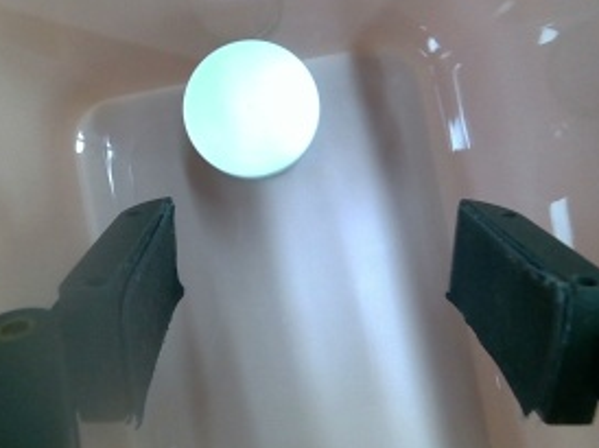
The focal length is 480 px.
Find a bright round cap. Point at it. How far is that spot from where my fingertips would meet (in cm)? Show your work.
Where the fingertips would meet: pixel (310, 230), depth ≈ 11.2 cm
Bright round cap: pixel (250, 108), depth ≈ 13.5 cm
Ahead = object depth − fingertip depth = 13.5 − 11.2 = 2.3 cm
Right of the fingertips ≈ -1.5 cm
Down from the fingertips ≈ -3.3 cm
Straight-line distance = √(ahead² + right² + down²) = √(2.3² + (-1.5)² + (-3.3)²) = 4.3 cm
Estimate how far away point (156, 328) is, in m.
0.087
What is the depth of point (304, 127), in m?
0.135
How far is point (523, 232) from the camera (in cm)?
8.5
